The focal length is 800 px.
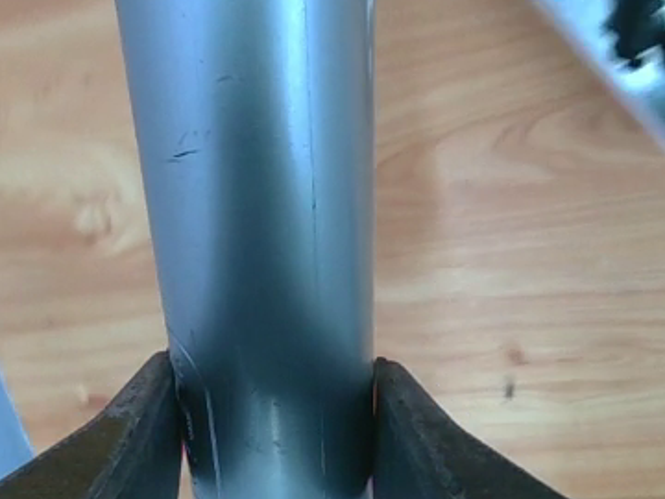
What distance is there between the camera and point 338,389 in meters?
0.124

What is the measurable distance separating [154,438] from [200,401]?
23 mm

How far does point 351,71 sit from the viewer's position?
0.356ft

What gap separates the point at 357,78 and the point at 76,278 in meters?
0.236

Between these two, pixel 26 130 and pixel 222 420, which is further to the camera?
pixel 26 130

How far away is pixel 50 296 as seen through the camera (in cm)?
32.3

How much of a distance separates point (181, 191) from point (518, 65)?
0.589ft

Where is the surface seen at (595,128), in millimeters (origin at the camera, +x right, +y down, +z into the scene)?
(85, -39, 266)

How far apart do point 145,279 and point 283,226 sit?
21.4 cm

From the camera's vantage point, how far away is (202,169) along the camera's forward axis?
10.7cm

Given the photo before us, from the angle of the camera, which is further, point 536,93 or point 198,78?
point 536,93

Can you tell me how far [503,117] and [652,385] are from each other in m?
0.114

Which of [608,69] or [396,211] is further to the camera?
[396,211]

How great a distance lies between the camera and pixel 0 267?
0.321 m

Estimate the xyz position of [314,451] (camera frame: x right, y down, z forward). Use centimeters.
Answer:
(-0.3, 3.2, 12.5)

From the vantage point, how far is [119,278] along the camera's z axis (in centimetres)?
31.4

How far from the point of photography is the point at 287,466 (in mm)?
125

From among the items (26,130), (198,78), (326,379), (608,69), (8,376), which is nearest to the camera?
(198,78)

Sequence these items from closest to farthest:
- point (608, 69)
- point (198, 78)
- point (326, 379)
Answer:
point (198, 78) → point (326, 379) → point (608, 69)

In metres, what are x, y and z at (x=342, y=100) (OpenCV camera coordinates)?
(0.001, -0.020, 0.108)

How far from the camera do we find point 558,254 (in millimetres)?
283

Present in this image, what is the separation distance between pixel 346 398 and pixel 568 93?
17.2 cm

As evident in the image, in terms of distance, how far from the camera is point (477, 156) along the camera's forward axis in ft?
0.902
